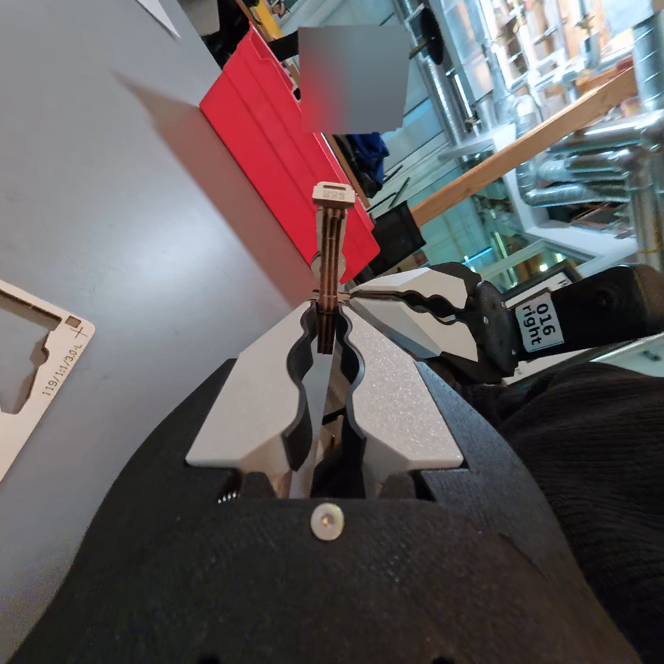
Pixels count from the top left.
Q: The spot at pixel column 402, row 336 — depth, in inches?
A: Close to 6.3 inches.
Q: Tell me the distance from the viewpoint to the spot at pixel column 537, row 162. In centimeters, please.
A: Estimated at 329.7 centimeters.
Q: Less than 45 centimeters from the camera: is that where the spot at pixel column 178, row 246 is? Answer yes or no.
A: Yes.
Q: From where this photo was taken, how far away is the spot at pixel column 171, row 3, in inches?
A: About 17.5 inches.
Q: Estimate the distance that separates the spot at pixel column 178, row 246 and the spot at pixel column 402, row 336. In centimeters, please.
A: I'd say 16.4 centimeters.
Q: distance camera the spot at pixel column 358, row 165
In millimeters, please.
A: About 1560 millimeters.
